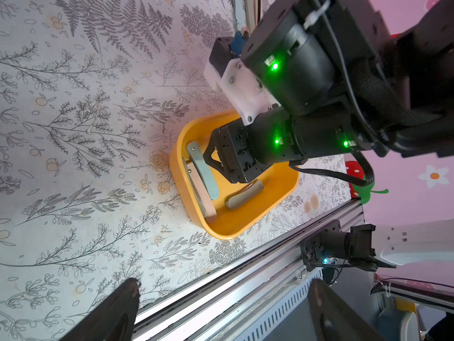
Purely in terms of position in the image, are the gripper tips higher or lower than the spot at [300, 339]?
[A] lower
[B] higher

[B]

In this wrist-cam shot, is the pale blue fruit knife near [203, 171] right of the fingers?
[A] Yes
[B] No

[B]

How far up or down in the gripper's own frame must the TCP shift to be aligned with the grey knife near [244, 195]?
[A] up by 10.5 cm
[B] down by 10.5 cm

[B]

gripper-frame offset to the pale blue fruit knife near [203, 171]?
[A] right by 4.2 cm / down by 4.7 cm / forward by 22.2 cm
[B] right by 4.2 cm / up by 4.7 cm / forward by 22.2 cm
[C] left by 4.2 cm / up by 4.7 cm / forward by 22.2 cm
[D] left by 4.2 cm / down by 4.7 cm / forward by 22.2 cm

[D]

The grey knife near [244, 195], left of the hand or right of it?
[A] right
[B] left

[A]

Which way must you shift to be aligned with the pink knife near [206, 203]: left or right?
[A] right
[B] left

[B]

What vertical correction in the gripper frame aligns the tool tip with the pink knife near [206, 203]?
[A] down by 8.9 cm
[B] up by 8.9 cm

[A]

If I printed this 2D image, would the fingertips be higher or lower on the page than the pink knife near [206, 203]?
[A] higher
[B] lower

[B]

